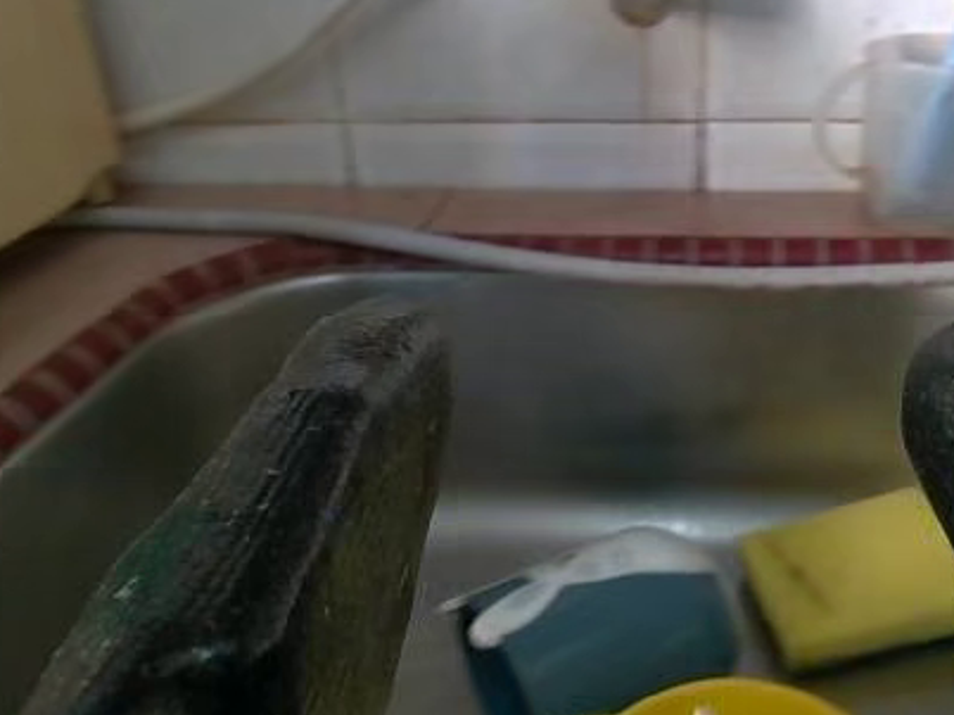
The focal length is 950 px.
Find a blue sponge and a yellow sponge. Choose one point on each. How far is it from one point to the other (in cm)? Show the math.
Blue sponge: pixel (596, 621), depth ≈ 34.0 cm
Yellow sponge: pixel (860, 578), depth ≈ 40.4 cm
Offset in the image plane ≈ 11.2 cm
Depth offset = 40.4 - 34.0 = 6.4 cm
Distance = √(offset in the image plane² + depth offset²) = √(11.2² + 6.4²) = 12.9 cm
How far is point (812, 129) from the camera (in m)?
0.474
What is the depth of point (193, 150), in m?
0.508
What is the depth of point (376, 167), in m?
0.505
